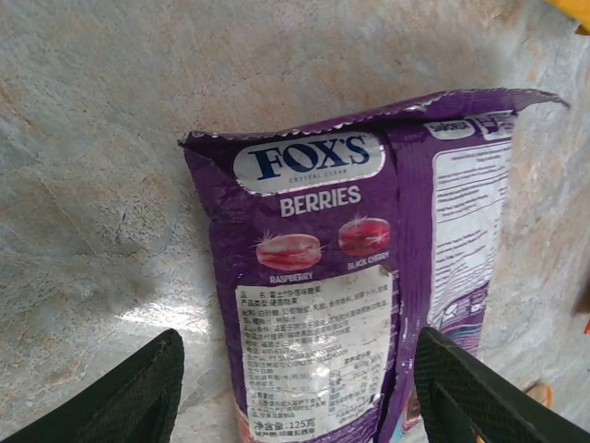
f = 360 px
So is the spot at pixel (x=86, y=335) further from the camera than 0.066 m, would you say?
Answer: Yep.
What's the distance from my viewpoint to the spot at pixel (x=200, y=152), in m?
Answer: By my estimate, the spot at pixel (x=200, y=152) is 0.09 m from the camera.
i need the depth for the spot at pixel (x=180, y=113)
I need it in m.
Answer: The camera is separated from the spot at pixel (x=180, y=113) by 0.10 m.
hey which is further back, the spot at pixel (x=481, y=17) or the spot at pixel (x=265, y=229)
Answer: Ranking the spot at pixel (x=481, y=17) and the spot at pixel (x=265, y=229) by depth, the farther comes out as the spot at pixel (x=481, y=17).
Assess if the spot at pixel (x=393, y=218) is at a larger distance from the camera than the spot at pixel (x=70, y=130).
Answer: Yep.
